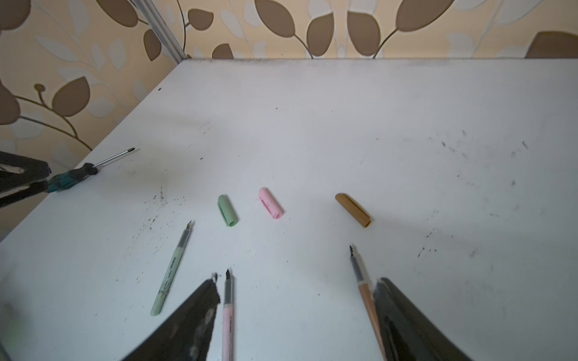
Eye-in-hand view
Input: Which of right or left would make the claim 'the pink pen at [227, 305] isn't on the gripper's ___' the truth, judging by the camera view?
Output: right
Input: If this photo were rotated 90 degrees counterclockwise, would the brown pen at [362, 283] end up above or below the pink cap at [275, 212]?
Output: above
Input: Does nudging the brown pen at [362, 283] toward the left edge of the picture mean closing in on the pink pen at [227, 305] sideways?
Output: yes
